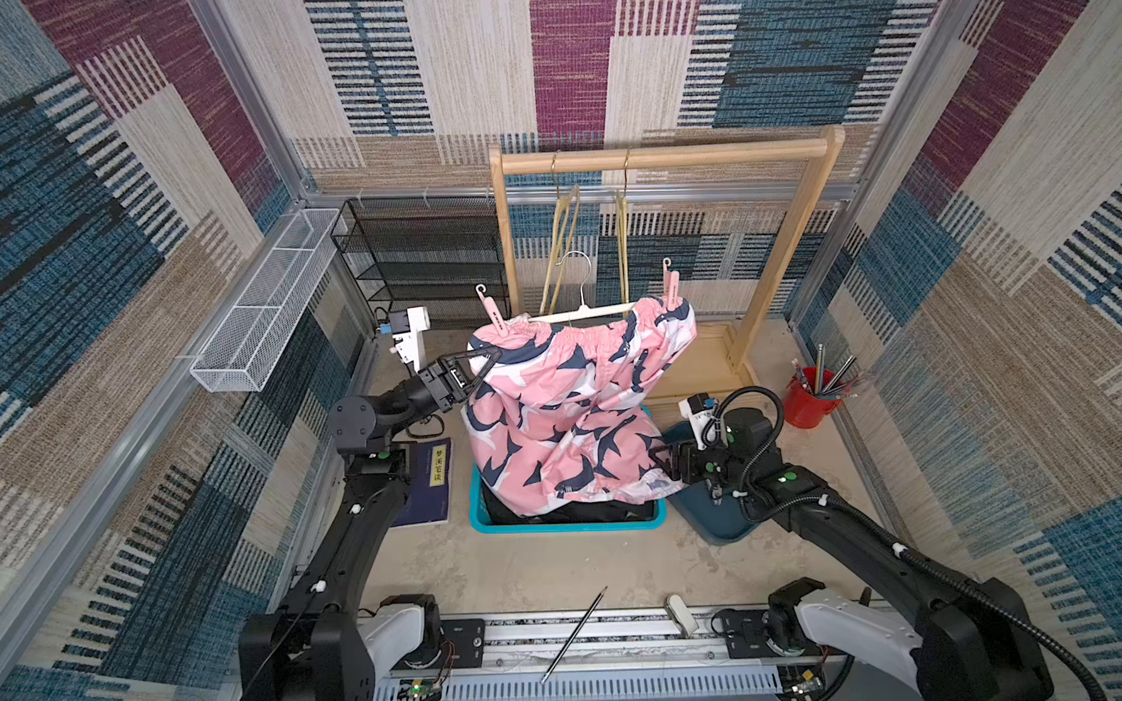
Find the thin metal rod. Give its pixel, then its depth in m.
(577, 632), 0.761 m
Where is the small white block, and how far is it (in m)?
(676, 606), 0.753 m
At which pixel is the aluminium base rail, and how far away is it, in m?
(634, 653), 0.742 m
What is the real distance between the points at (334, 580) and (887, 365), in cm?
103.9
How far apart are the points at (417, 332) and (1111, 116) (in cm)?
88.5
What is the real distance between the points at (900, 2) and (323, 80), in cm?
98.4
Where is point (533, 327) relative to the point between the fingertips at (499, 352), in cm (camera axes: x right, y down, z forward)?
4.8, -3.5, -0.6
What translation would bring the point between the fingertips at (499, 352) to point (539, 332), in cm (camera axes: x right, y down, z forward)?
5.6, -2.8, -0.1
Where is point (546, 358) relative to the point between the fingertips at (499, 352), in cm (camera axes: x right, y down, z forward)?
6.5, 0.8, 0.6
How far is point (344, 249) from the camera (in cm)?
90.8
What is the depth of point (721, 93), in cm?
82.3
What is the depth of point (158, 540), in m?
0.617
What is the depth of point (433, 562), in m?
0.839
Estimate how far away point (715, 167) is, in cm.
94.3
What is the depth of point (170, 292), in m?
0.641
